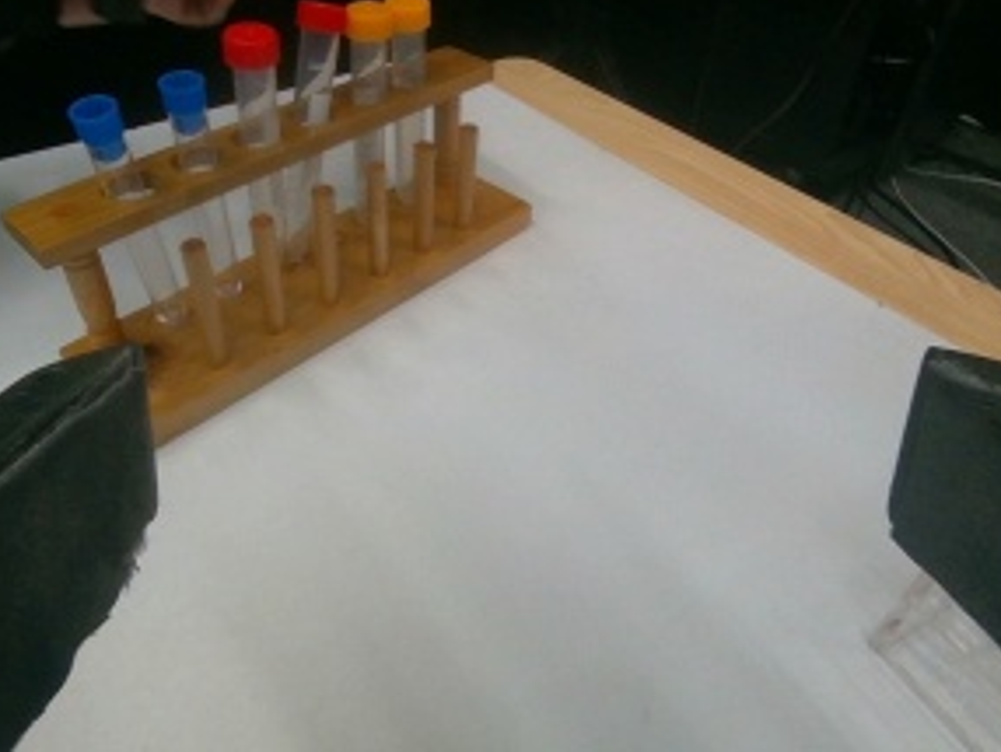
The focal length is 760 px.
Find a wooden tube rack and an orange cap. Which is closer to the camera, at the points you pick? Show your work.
Wooden tube rack: at (390, 246), depth ~ 38.8 cm
Orange cap: at (369, 19), depth ~ 32.9 cm
Depths: 32.9 < 38.8
Answer: orange cap
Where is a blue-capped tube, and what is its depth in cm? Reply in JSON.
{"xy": [96, 117], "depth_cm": 26.1}
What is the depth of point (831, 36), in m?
1.326
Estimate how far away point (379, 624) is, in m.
0.249
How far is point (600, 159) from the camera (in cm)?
49.4
